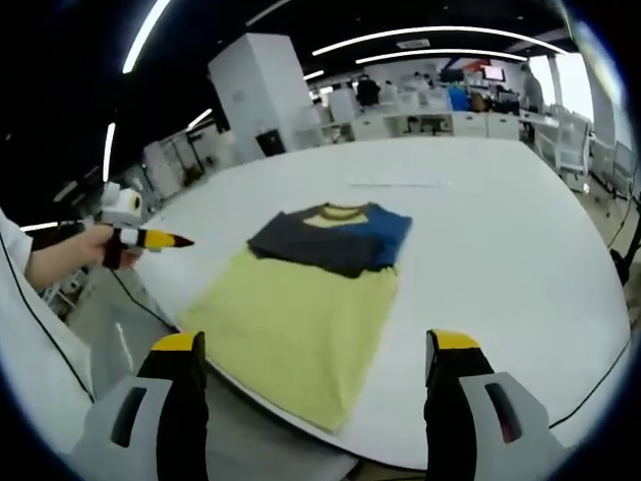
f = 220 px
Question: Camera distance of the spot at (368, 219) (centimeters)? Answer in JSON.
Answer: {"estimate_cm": 45.2}

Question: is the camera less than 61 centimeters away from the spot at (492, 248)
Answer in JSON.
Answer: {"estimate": true}

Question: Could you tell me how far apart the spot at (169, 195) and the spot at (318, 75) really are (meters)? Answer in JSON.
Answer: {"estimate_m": 6.489}

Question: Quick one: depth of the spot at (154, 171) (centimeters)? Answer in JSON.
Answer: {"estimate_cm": 496.5}

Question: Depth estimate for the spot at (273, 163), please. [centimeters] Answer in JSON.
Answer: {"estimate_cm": 127.8}

